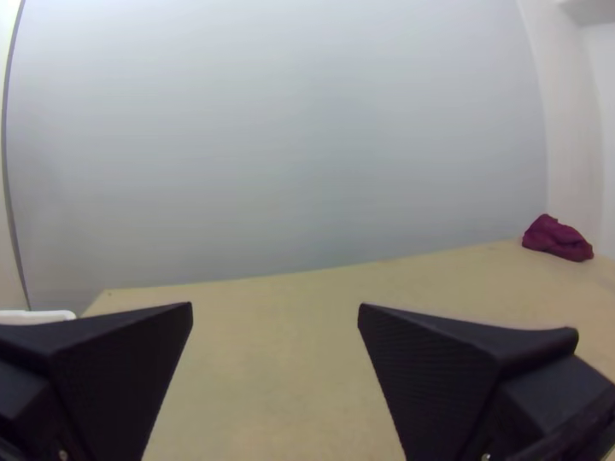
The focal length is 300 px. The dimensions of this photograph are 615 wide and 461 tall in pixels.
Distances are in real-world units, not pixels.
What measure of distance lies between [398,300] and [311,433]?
9.00 inches

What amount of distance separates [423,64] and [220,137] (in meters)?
0.591

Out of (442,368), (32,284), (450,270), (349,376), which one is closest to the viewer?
(442,368)

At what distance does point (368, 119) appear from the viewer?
0.689 metres

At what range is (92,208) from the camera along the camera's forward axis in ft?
1.830

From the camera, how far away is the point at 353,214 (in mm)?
735

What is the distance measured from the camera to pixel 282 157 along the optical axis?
0.656 m

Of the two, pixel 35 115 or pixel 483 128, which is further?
pixel 483 128

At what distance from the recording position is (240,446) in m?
0.163

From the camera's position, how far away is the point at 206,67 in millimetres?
561

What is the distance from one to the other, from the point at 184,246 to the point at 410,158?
61.8cm

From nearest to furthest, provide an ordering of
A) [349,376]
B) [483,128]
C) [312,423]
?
[312,423]
[349,376]
[483,128]

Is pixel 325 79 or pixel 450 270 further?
pixel 325 79

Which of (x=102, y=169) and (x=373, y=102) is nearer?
(x=102, y=169)

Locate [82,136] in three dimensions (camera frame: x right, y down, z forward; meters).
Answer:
(-0.516, -0.227, 0.513)

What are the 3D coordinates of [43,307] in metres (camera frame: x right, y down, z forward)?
(-0.737, 0.220, 0.561)

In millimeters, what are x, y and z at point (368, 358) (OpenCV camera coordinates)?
(61, 123, 261)

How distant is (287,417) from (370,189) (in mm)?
616

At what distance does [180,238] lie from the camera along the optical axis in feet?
2.079

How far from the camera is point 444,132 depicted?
75.6cm

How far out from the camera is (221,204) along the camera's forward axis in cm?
64.3

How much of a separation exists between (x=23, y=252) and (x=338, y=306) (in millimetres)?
817

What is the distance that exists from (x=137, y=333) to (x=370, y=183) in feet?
2.326
